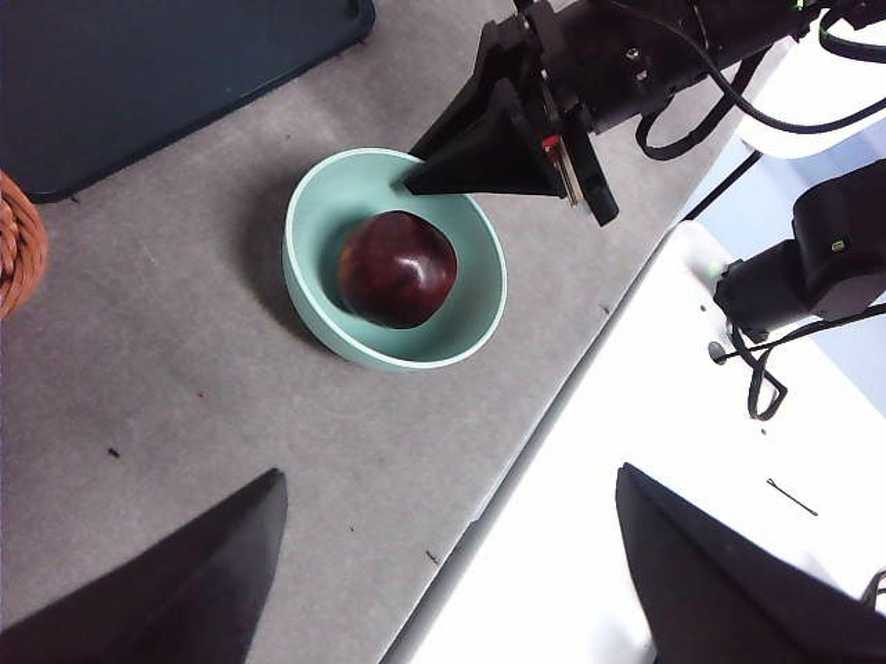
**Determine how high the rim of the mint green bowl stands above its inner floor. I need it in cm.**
6 cm

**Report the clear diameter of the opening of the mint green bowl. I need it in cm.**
11 cm

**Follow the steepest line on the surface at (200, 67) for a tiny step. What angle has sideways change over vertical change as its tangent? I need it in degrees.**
90°

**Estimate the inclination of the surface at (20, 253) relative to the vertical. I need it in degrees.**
73°

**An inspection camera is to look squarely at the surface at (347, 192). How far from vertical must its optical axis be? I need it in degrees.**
72°

